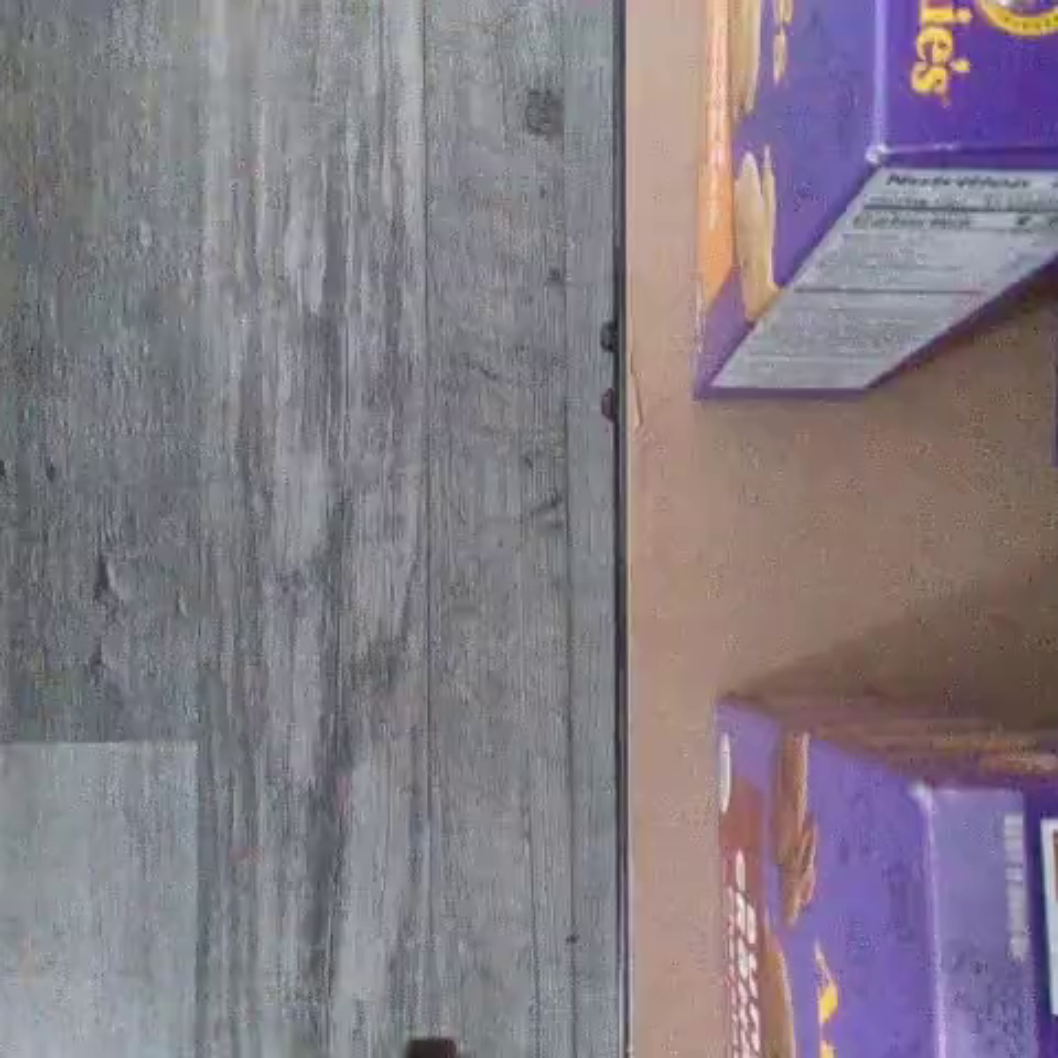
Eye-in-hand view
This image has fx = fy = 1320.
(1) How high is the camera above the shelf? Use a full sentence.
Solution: The camera is 38.0 centimeters above the shelf.
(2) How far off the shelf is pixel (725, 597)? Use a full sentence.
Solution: Pixel (725, 597) is 0.0 centimeters above the shelf.
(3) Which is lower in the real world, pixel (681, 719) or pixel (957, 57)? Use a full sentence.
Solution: The one that's lower is pixel (681, 719).
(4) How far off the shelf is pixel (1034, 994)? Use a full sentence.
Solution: Measured up from the shelf, pixel (1034, 994) is at 20.4 centimeters.
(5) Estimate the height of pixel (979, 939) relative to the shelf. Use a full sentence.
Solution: Measured up from the shelf, pixel (979, 939) is at 20.3 centimeters.
